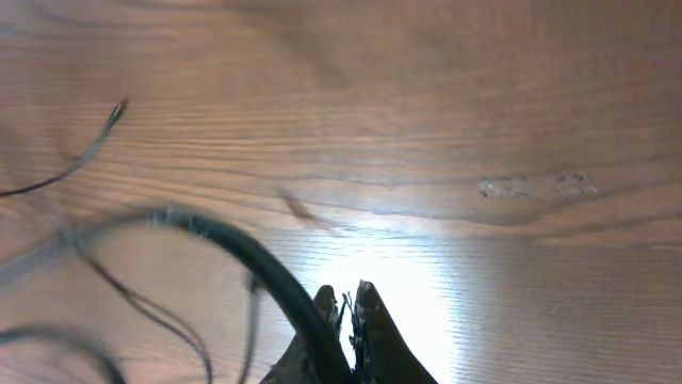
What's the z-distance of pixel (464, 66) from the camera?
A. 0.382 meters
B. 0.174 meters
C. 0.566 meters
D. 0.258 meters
D.
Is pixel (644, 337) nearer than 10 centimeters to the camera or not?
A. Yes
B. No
B.
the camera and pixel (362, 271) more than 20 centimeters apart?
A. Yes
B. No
A.
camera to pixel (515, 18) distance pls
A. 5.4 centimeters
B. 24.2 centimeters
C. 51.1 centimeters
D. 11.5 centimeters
B.
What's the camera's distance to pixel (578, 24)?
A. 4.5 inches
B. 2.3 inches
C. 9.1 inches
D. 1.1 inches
C.
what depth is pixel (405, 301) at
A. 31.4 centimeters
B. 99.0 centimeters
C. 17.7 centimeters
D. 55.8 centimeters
A.
